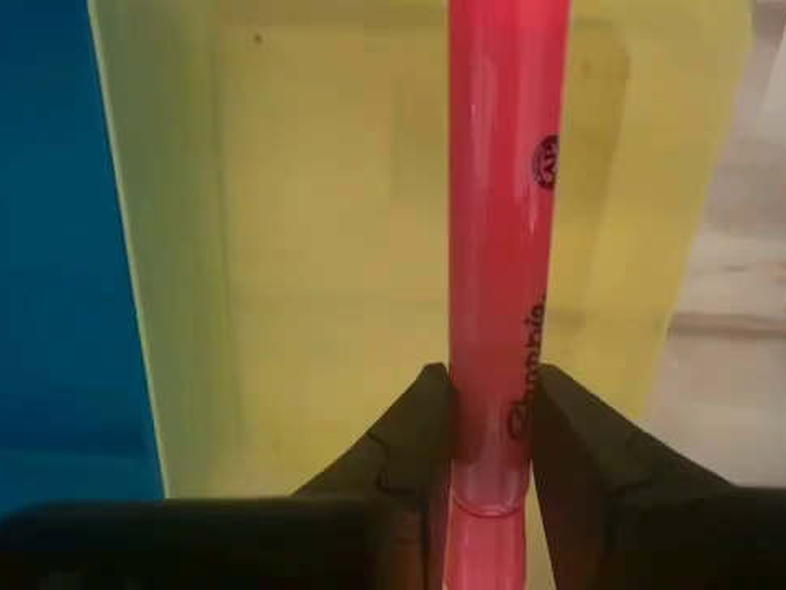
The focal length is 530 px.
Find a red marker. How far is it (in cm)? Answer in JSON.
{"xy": [505, 31], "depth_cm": 7.4}
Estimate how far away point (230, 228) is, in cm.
24.0
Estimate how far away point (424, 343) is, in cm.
26.4
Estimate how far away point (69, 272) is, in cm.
24.8
